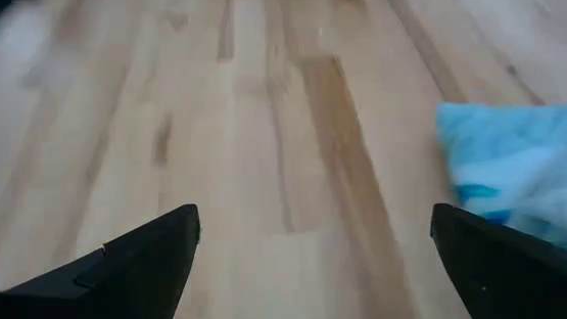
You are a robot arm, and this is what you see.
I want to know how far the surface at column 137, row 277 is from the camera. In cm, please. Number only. 7.0
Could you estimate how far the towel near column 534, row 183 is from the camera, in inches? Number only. 7.7
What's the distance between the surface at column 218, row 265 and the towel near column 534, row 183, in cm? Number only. 19.6
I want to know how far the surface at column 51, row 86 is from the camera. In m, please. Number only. 0.280
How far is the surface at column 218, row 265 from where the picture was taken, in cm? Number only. 19.4
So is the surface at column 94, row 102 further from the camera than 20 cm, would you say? Yes
